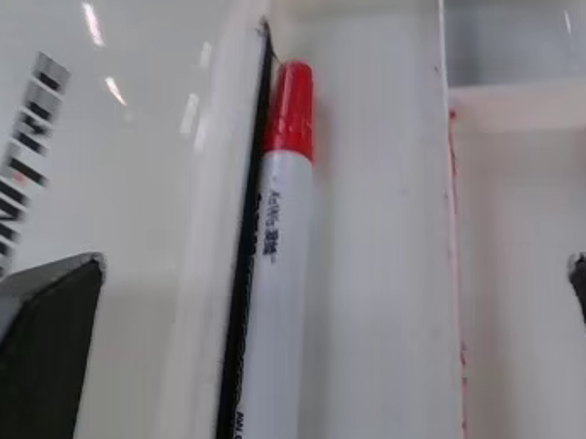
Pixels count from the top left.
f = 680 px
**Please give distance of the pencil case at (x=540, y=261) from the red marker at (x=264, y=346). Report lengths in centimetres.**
6.3 cm

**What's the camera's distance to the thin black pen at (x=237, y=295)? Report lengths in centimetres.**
14.6 cm

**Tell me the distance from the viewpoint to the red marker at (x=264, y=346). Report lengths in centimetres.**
14.0 cm

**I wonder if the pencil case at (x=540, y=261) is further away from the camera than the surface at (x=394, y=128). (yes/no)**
no

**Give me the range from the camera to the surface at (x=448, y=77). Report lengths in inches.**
7.0 in

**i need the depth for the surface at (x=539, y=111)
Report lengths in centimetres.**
16.3 cm

